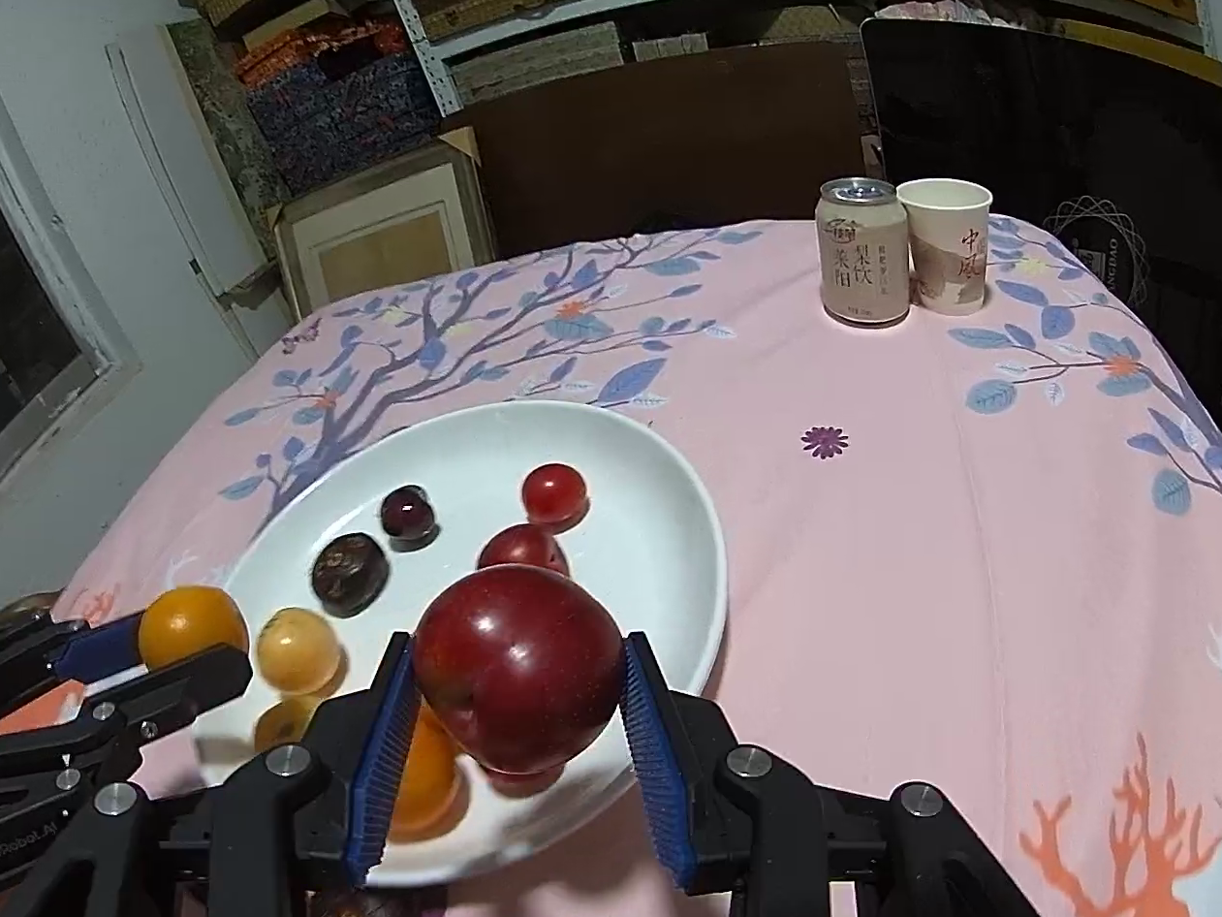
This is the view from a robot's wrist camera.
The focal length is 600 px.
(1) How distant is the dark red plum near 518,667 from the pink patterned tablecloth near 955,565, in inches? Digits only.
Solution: 8.4
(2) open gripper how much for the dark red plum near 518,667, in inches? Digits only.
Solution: 1.5
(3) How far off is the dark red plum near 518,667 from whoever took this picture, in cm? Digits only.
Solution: 9.9
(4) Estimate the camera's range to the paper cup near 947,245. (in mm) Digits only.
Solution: 290
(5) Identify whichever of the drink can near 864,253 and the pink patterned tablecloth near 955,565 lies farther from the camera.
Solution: drink can
